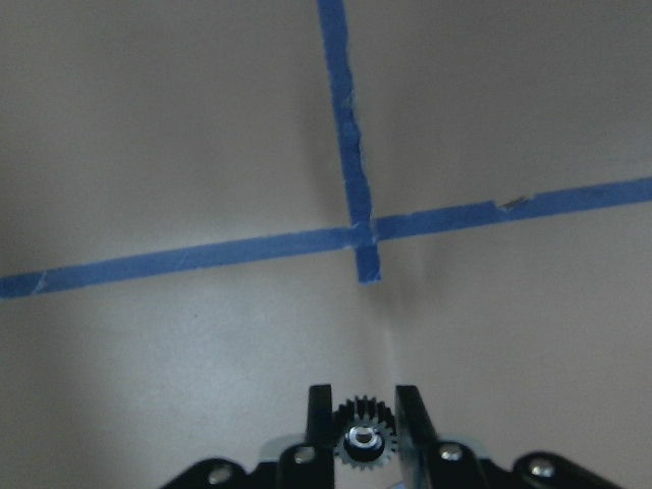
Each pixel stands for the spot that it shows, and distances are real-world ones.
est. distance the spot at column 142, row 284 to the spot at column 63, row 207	4.4 cm
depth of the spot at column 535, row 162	19.1 cm
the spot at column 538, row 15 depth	17.8 cm
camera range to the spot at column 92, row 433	21.7 cm
